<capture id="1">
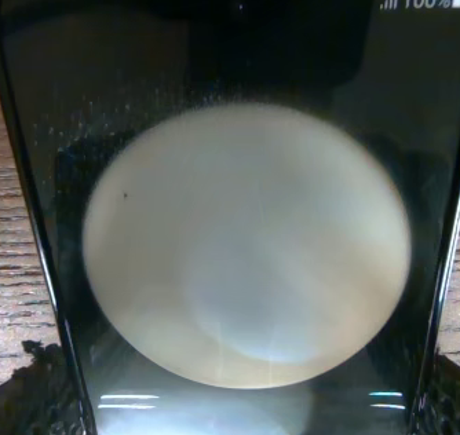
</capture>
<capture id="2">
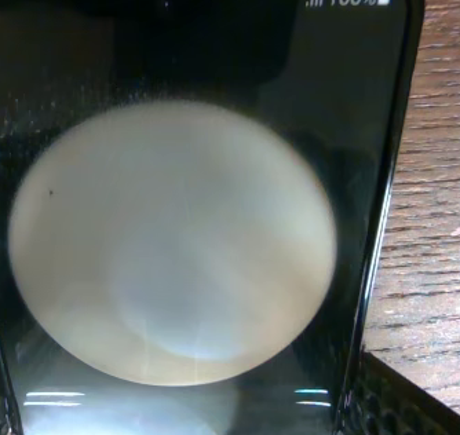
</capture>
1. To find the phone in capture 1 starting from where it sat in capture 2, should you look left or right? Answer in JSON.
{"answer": "right"}
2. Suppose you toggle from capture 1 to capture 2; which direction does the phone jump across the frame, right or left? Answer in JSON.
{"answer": "left"}
